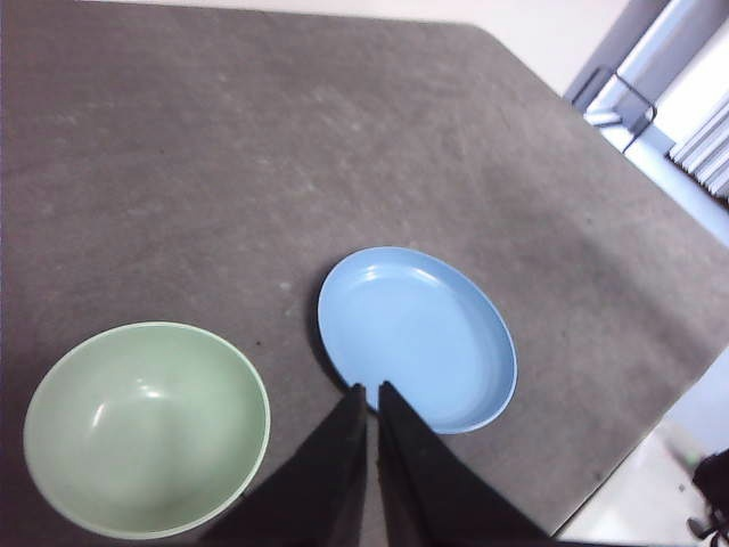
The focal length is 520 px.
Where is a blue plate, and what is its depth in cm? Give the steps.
Pixel: (406, 321)
Endpoints: (339, 264), (496, 415)
Span in the image = √((496 - 339)² + (415 - 264)²) = 218 px
Real span ≈ 19.9 cm
Distance from the camera = focal length · real span / span in the image = 520 · 19.9 / 218 = 47.5 cm
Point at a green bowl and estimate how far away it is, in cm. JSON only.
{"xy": [145, 435], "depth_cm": 35.6}
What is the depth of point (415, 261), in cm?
55.1
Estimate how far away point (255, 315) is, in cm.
45.4
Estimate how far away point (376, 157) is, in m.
0.68
